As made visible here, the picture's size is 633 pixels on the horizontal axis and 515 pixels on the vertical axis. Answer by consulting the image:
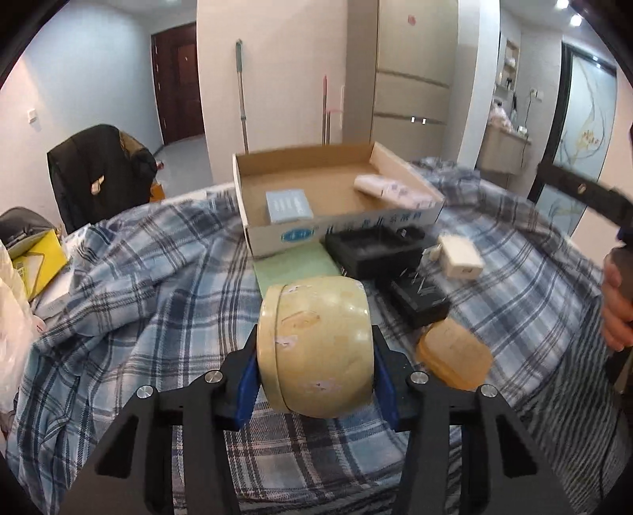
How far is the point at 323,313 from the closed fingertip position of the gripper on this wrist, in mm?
40

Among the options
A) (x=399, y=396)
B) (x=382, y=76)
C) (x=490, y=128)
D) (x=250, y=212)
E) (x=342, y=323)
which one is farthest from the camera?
(x=490, y=128)

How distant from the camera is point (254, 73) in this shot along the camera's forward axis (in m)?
1.10

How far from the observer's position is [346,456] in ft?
0.37

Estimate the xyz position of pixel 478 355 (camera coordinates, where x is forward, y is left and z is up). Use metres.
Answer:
(0.145, -0.122, -0.066)

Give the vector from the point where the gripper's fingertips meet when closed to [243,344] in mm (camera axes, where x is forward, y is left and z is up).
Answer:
(37, 53, -22)

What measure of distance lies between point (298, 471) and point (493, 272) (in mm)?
278

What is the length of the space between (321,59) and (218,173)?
3.456ft

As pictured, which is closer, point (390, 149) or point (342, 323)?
point (342, 323)

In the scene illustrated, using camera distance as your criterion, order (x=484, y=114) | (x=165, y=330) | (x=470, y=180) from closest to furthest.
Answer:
(x=165, y=330), (x=470, y=180), (x=484, y=114)

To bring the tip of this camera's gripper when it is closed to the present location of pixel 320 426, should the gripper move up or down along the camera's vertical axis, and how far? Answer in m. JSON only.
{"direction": "down", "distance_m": 0.063}

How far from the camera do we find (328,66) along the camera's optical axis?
1.16 m

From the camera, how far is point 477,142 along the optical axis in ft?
4.41

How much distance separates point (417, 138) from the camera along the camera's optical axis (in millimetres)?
1195

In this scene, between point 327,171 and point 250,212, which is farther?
point 327,171

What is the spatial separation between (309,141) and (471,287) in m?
1.58

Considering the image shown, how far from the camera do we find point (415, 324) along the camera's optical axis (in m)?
0.16

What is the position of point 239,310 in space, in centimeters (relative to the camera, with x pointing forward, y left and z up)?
(19.0, 6.2, -3.5)

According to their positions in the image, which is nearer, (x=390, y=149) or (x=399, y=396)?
(x=399, y=396)

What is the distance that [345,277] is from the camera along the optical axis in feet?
0.38

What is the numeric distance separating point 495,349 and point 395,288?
0.11m

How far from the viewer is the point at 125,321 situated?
0.511ft

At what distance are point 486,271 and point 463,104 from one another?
1.66 metres

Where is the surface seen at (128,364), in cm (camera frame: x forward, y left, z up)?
(13.0, 14.0, -7.2)

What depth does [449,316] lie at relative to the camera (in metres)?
0.19

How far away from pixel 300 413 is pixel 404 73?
140.7 centimetres

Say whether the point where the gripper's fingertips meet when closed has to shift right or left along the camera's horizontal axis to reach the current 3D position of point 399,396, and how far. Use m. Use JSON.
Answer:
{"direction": "right", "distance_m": 0.028}
